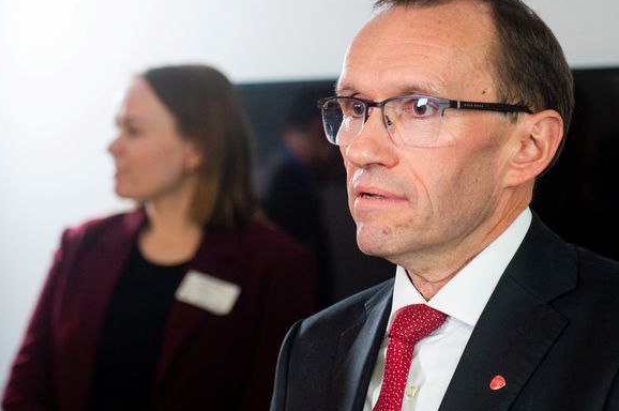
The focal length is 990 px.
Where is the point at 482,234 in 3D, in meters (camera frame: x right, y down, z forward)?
(0.26, 0.04, 1.49)

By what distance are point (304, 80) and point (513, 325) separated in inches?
73.7

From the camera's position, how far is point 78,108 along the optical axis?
451 cm

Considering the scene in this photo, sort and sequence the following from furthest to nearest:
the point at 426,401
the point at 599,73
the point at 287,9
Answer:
the point at 287,9
the point at 599,73
the point at 426,401

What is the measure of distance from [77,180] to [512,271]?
3375 mm

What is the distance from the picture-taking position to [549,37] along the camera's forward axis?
1.52 meters

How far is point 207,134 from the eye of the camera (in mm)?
3012

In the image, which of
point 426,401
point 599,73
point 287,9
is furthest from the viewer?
point 287,9

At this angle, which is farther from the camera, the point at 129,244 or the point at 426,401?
the point at 129,244

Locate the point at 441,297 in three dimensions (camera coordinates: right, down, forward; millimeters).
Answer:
(194, 135, 1449)

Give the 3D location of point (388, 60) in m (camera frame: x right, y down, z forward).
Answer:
(0.12, -0.21, 1.45)

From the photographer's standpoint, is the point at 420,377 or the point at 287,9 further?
the point at 287,9

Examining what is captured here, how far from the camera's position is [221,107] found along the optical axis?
9.95 feet

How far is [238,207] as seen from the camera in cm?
302

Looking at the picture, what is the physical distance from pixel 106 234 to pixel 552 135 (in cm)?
186

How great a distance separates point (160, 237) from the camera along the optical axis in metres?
3.03

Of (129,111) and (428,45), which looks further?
(129,111)

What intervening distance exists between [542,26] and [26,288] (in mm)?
3714

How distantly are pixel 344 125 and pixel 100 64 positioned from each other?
308 centimetres

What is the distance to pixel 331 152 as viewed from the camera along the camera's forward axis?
3041 millimetres

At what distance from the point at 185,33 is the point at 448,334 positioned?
9.15 feet

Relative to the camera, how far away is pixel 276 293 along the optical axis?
2.88 m

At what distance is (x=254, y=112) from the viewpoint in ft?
10.7
